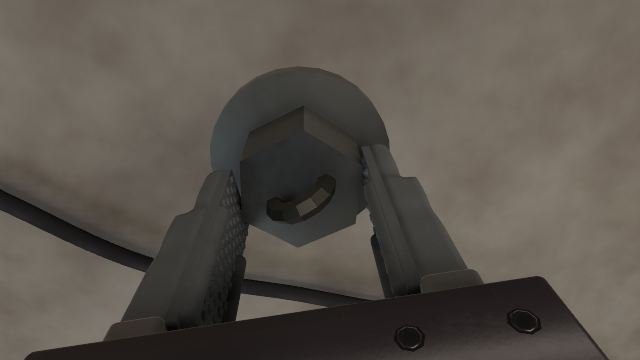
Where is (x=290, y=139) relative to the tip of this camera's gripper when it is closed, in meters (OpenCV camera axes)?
(-0.003, -0.017, -0.023)

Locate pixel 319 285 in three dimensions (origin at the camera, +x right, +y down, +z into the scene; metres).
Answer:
(-0.001, 0.154, 0.541)

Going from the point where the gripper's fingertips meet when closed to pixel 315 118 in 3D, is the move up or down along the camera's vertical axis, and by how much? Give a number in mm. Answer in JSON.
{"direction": "up", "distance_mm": 27}

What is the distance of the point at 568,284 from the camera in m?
0.566

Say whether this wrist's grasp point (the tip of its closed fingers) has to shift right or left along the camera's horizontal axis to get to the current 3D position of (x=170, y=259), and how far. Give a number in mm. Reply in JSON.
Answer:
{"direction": "left", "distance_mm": 33}

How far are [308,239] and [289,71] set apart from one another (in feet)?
0.223

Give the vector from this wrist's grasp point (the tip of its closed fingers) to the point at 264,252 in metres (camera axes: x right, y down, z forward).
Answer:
(-0.068, 0.096, 0.354)

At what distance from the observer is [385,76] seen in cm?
40.1

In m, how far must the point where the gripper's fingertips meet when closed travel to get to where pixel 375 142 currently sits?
0.038

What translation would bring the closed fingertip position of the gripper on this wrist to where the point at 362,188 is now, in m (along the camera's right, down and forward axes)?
(0.027, 0.001, 0.021)

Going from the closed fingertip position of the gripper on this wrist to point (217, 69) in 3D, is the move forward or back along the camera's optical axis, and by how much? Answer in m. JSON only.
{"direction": "forward", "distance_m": 0.236}

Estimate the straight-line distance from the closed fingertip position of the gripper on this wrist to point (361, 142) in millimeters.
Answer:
33

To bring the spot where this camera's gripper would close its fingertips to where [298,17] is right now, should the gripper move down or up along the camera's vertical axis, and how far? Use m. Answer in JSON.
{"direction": "up", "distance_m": 0.164}

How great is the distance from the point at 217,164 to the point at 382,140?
74 mm

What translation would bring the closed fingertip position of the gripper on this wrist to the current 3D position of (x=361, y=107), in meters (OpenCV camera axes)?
(0.025, -0.033, 0.001)

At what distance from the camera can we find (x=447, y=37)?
0.385 metres

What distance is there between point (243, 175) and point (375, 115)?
61 mm

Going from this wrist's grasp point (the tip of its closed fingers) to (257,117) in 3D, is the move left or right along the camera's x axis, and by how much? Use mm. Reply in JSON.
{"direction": "left", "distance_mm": 19}

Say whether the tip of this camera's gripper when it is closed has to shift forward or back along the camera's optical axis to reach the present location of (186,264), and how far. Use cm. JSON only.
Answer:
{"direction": "back", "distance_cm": 5.4}

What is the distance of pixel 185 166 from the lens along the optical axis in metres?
0.440
